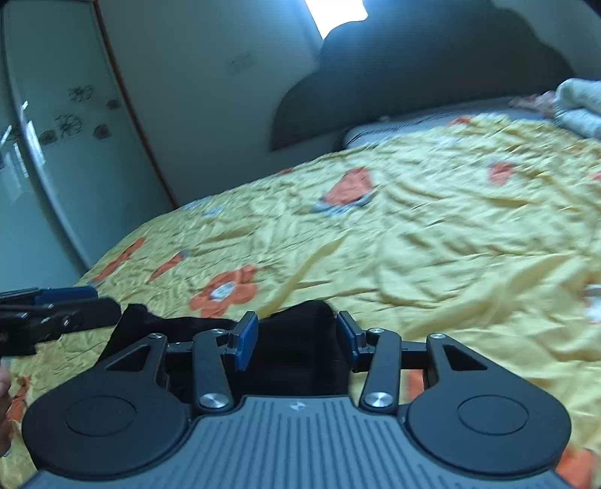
pixel 405,105 vs pixel 517,362 depth delta: 107 cm.
pixel 70,282 vs pixel 200,290 depth delta: 52 cm.
pixel 178,75 vs pixel 417,222 depth delta: 96 cm.
pixel 417,222 → pixel 405,105 length: 119 cm.
pixel 143,166 distance from lens: 145 cm.
distance pixel 178,75 to pixel 517,362: 179 cm.
